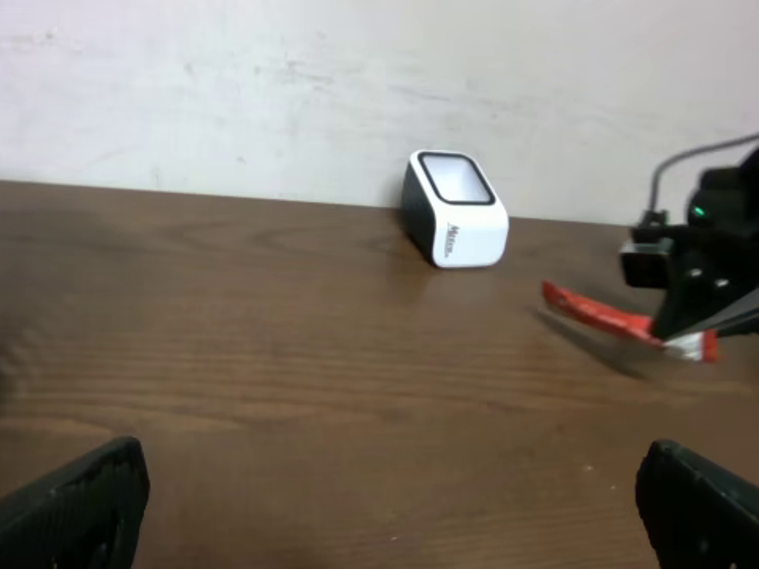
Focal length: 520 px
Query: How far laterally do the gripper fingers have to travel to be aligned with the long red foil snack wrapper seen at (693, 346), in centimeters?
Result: right by 22.7 cm
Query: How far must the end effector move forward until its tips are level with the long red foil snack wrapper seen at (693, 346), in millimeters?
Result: about 252 mm
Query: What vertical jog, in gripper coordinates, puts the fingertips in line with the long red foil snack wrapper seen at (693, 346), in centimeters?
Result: down by 13.7 cm
